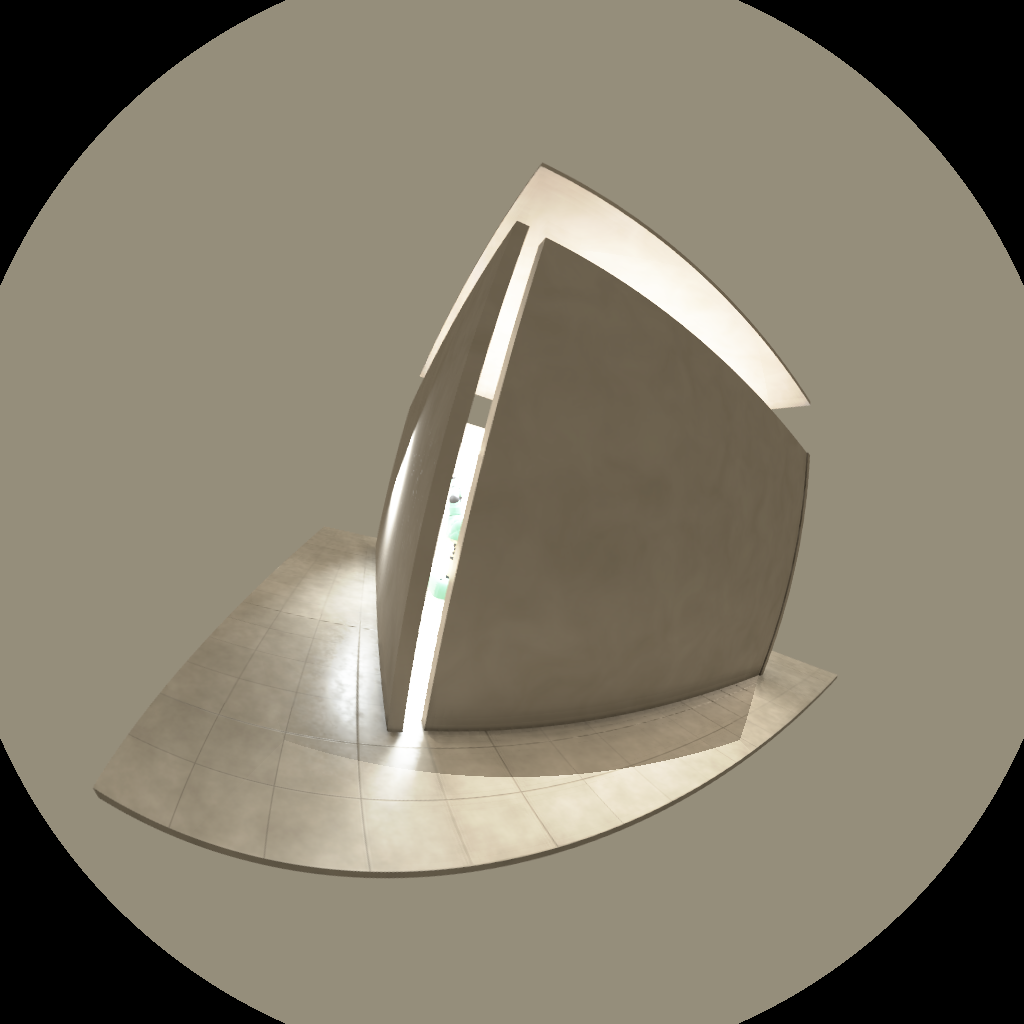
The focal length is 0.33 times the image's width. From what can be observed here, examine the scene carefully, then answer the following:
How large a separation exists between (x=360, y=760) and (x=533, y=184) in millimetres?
3026

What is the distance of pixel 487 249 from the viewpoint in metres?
2.078

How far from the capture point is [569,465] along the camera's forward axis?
1.413 m

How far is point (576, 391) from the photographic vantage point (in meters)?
1.398

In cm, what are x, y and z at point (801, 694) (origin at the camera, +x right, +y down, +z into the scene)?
(276.6, 174.4, 203.5)

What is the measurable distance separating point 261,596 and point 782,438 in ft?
14.681

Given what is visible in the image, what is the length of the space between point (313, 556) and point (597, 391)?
3589mm

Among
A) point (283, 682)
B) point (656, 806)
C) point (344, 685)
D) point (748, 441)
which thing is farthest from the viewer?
point (748, 441)

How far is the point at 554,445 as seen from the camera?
4.518 ft

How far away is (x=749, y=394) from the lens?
6.554ft

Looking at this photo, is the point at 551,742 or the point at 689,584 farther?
the point at 689,584

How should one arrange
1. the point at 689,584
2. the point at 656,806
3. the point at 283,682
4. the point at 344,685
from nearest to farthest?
the point at 656,806
the point at 283,682
the point at 344,685
the point at 689,584

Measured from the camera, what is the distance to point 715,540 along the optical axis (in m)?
1.896

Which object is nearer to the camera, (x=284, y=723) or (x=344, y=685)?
(x=284, y=723)

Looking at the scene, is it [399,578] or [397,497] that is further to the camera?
[397,497]

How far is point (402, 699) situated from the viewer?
1.190 meters

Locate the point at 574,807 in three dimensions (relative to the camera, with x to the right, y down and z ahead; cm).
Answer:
(23.9, 112.8, 92.4)

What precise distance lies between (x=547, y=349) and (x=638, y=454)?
669 mm

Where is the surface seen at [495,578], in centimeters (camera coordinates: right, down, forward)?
(-6.6, 26.5, 132.6)

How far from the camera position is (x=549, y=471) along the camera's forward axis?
1.378 metres

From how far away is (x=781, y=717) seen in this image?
5.407 ft

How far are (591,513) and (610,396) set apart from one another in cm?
55.8

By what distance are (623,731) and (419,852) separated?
1313 mm
